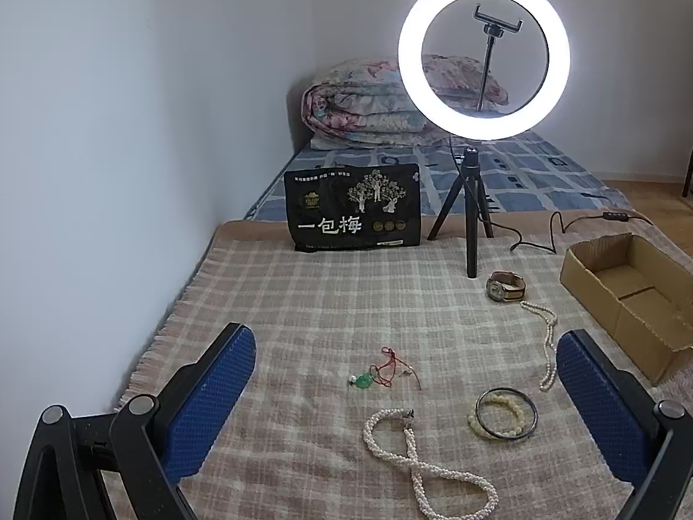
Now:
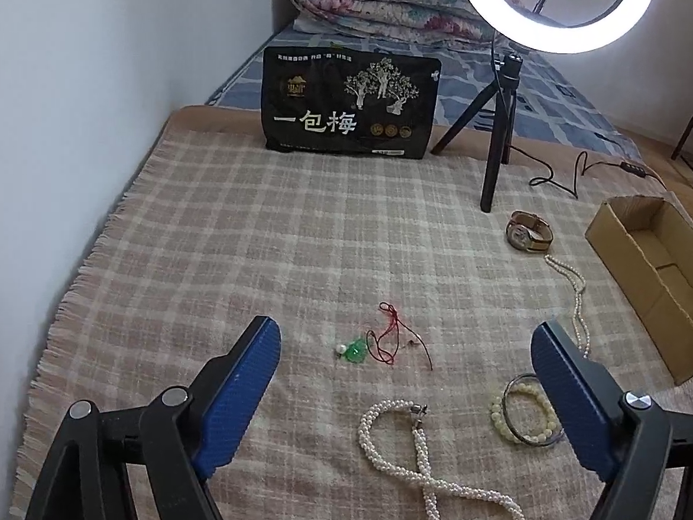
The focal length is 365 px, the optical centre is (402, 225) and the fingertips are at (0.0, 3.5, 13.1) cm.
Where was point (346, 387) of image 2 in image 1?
[355, 403]
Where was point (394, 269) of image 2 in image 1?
[394, 325]
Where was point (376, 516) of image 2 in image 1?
[375, 492]
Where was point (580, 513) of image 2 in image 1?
[553, 494]
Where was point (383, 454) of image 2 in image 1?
[381, 446]
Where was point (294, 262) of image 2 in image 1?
[319, 326]
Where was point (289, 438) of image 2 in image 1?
[313, 437]
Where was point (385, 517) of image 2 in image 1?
[382, 493]
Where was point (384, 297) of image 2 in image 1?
[386, 344]
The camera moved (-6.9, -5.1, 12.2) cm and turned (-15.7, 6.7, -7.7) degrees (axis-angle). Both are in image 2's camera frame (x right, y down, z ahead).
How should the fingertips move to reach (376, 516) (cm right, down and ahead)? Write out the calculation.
In image 1: (375, 492)
Lens distortion: too large to triangulate
Estimated depth ≈ 19.8 cm
Right of the camera ≈ -1.8 cm
Down from the camera ≈ 20.7 cm
From the fingertips = (right, down, depth) - fingertips = (-1.8, 20.7, 19.8) - (0.0, 3.5, 13.1) = (-1.8, 17.2, 6.7) cm
If I closed now, would that point be between the fingertips? no
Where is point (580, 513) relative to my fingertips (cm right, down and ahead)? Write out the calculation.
In image 1: (553, 494)
Lens distortion: too large to triangulate
Estimated depth ≈ 20.4 cm
Right of the camera ≈ 14.8 cm
Down from the camera ≈ 23.9 cm
From the fingertips = (right, down, depth) - fingertips = (14.8, 23.9, 20.4) - (0.0, 3.5, 13.1) = (14.8, 20.4, 7.3) cm
If I closed now, would that point be between the fingertips? no
